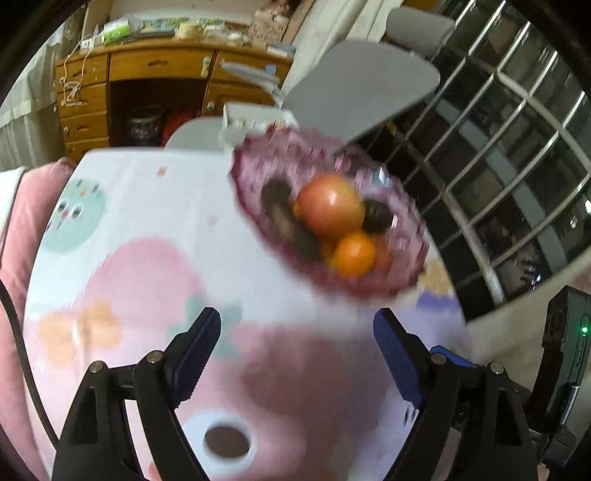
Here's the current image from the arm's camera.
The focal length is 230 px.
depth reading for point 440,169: 51 centimetres
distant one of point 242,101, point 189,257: Point 242,101
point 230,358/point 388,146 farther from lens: Point 388,146
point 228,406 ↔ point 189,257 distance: 15 centimetres
